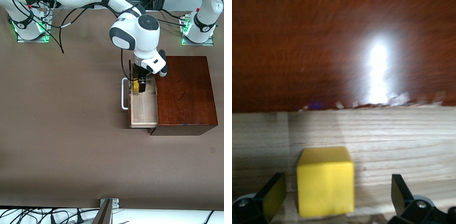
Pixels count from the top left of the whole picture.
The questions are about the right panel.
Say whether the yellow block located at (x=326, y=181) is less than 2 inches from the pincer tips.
yes

